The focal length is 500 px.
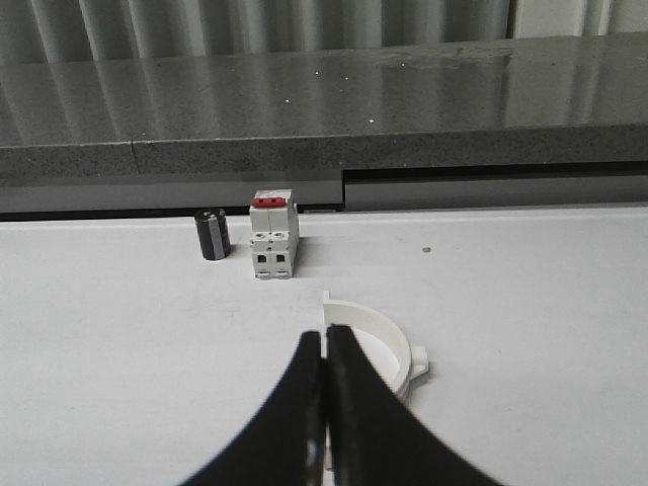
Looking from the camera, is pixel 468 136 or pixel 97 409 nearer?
pixel 97 409

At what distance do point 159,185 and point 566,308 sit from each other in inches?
17.24

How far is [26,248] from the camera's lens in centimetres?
55.3

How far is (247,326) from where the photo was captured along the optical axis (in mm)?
411

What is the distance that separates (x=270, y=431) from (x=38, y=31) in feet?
4.354

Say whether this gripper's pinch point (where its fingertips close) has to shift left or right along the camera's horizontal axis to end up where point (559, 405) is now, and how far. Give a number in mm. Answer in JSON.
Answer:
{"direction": "right", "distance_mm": 150}

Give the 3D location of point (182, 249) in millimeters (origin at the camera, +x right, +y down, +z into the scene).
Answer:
(-146, 19, 530)

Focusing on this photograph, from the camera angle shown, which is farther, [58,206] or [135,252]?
[58,206]

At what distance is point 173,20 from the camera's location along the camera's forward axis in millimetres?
1102

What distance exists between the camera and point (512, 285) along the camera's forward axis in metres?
0.440

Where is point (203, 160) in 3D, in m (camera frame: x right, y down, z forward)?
(-0.128, -0.077, 0.543)

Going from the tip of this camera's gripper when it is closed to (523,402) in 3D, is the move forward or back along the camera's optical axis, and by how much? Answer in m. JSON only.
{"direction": "forward", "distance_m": 0.210}

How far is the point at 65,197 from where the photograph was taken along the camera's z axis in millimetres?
598

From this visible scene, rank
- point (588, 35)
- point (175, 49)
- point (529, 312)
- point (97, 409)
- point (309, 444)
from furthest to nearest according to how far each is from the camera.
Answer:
point (175, 49) → point (588, 35) → point (529, 312) → point (97, 409) → point (309, 444)

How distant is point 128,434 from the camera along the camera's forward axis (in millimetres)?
322

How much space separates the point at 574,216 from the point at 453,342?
10.29 inches

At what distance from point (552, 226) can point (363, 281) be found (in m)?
0.222

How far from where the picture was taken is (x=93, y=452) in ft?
1.024

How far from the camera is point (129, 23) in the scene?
111.0cm

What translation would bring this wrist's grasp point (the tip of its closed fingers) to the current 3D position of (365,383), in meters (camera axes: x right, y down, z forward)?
(0.005, -0.005, -0.029)

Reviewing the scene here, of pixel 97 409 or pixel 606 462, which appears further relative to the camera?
pixel 97 409

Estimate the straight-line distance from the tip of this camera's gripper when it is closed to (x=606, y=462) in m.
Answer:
0.252

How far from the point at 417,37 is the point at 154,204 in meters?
0.743

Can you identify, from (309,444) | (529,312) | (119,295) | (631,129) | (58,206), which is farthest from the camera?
(58,206)

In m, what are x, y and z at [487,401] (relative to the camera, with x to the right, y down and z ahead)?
(0.109, 0.111, 0.329)

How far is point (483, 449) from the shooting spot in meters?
0.297

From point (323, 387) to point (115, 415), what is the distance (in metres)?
0.298
